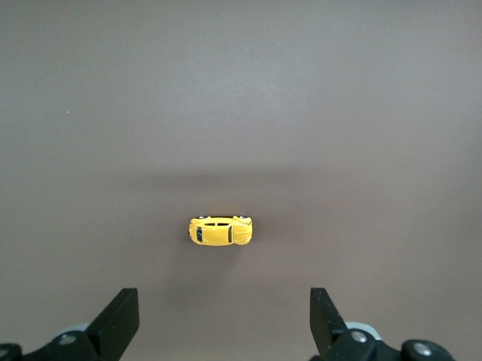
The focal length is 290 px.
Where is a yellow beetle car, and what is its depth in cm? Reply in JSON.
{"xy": [216, 229], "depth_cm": 46.9}
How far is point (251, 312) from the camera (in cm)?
54.0
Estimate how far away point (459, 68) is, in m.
0.466
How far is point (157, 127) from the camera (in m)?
0.470
